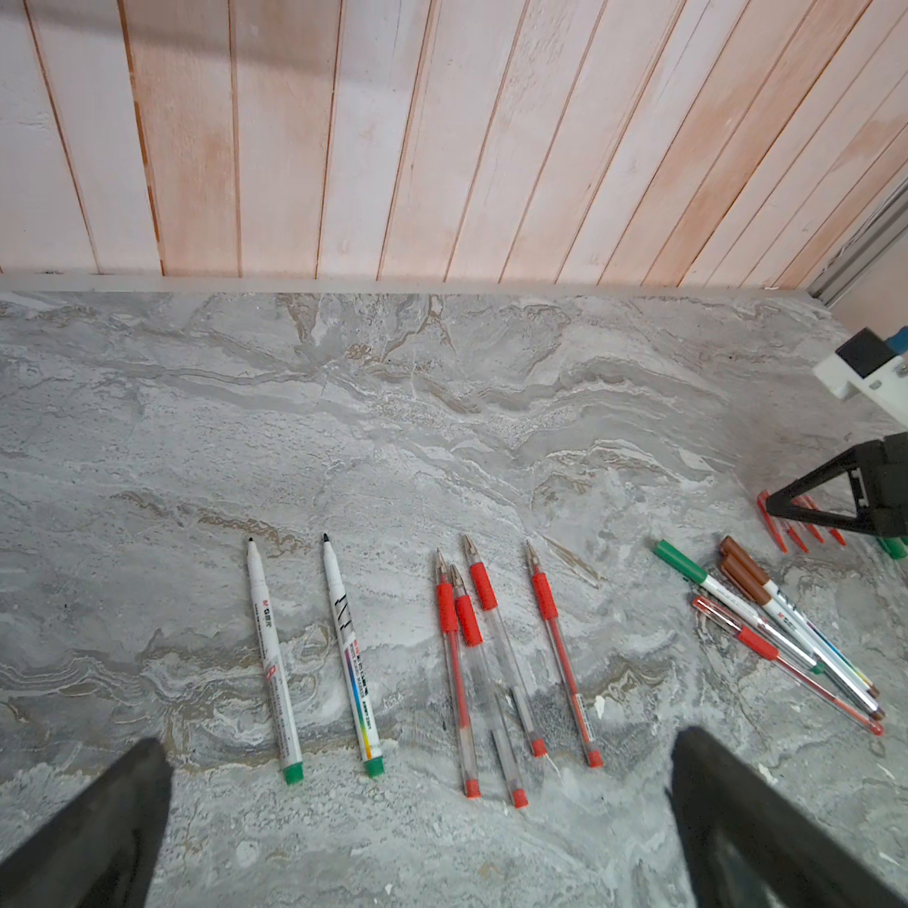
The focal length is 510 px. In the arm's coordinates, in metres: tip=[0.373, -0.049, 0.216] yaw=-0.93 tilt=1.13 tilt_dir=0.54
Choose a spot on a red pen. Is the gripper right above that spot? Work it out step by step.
Red pen: pixel (775, 655)
Where the gripper would land: (323, 839)
Offset right in the image ≈ 0.316 m
Offset up in the image ≈ 0.106 m
Image right, in the arm's axes = (cos(yaw), sin(yaw)) = (cos(-0.93), sin(-0.93)) = (0.598, -0.802)
Image up, in the arm's axes = (-sin(yaw), cos(yaw)) = (0.802, 0.598)
Move = offset right × image right + offset up × image up = 0.316 × (0.598, -0.802) + 0.106 × (0.802, 0.598) = (0.274, -0.190) m
Goal = tip + move = (0.373, -0.049) + (0.274, -0.190) = (0.647, -0.239) m
Length of the move = √(0.274² + (-0.190)²) = 0.333 m
Lined up (within 0.02 m)? 0.333 ≥ 0.02, so no
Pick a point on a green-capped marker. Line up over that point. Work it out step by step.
Green-capped marker: pixel (679, 557)
Where the gripper would land: (323, 839)
Offset right in the image ≈ 0.255 m
Offset up in the image ≈ 0.170 m
Image right, in the arm's axes = (cos(yaw), sin(yaw)) = (cos(-0.93), sin(-0.93)) = (0.598, -0.802)
Image up, in the arm's axes = (-sin(yaw), cos(yaw)) = (0.802, 0.598)
Move = offset right × image right + offset up × image up = 0.255 × (0.598, -0.802) + 0.170 × (0.802, 0.598) = (0.289, -0.103) m
Goal = tip + move = (0.373, -0.049) + (0.289, -0.103) = (0.662, -0.152) m
Length of the move = √(0.289² + (-0.103)²) = 0.307 m
Lined up before moving (within 0.02 m)? 0.307 ≥ 0.02, so no
